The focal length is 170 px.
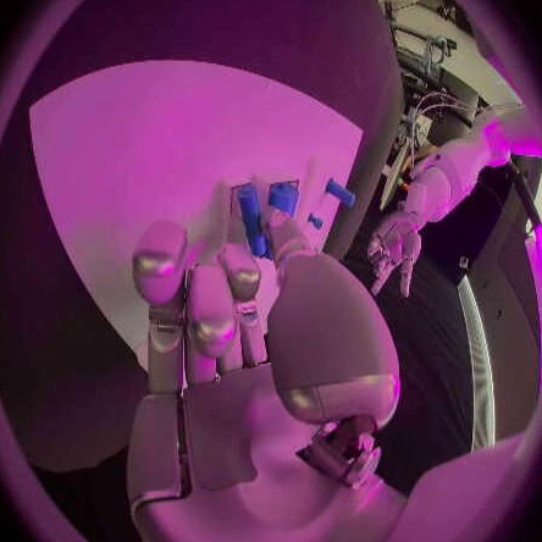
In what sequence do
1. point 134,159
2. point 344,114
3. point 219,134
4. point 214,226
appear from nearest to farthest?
point 134,159 → point 219,134 → point 214,226 → point 344,114

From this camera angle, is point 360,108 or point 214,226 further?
point 360,108

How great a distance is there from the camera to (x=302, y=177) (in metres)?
0.18

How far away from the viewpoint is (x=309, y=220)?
0.23m

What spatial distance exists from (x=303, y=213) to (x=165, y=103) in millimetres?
189

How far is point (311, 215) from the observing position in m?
0.23

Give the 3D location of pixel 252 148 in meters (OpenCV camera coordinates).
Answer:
(-0.015, -0.079, 0.117)

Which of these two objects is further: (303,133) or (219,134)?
(303,133)

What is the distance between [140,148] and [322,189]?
22.8 centimetres

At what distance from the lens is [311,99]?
130 mm

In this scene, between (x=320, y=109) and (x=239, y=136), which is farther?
(x=320, y=109)

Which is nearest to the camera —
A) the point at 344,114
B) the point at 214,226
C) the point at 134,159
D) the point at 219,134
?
the point at 134,159

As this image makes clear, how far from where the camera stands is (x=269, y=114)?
4.35 inches

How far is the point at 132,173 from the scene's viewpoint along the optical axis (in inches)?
2.60

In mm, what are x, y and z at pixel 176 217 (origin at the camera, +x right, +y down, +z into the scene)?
(-66, -30, 101)

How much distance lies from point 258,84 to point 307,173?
0.11 metres

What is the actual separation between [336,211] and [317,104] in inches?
8.61

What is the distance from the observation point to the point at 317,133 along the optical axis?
0.16 metres

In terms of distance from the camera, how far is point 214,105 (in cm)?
8.0

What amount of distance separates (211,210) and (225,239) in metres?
0.03

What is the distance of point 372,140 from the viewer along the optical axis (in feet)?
1.00

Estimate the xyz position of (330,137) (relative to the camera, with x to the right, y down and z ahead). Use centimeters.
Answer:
(7.9, -14.1, 18.2)

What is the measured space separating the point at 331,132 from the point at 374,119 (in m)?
0.20
